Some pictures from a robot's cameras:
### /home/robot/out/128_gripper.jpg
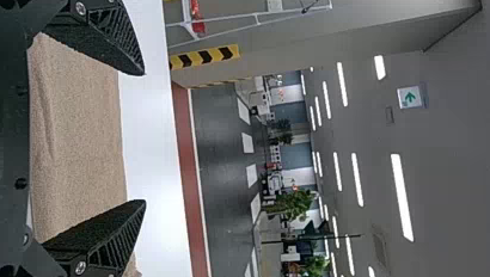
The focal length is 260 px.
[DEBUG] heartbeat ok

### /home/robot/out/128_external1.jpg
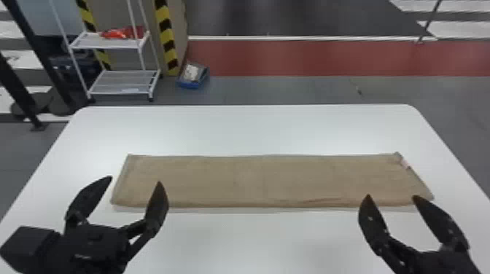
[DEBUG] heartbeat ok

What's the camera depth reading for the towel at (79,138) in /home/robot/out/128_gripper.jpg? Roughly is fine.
0.4 m or so.
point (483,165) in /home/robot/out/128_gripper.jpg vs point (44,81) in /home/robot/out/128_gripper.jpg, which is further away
Point (483,165) in /home/robot/out/128_gripper.jpg sits farther back.
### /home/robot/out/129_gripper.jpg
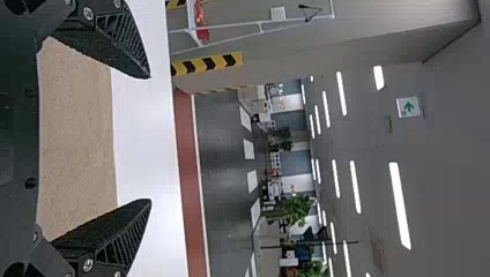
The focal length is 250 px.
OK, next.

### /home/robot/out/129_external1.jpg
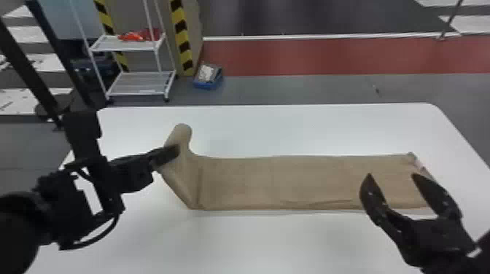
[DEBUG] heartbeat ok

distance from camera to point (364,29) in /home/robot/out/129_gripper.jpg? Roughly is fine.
That's 2.1 m.
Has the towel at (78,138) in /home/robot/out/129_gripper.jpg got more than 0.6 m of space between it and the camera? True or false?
False.
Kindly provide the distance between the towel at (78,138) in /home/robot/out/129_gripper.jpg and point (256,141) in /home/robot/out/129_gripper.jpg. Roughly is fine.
It comes to 9.3 m.
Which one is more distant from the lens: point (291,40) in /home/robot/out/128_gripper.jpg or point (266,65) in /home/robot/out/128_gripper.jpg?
Point (266,65) in /home/robot/out/128_gripper.jpg is the more distant one.
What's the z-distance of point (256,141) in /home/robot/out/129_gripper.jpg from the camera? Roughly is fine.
Maybe 9.7 m.
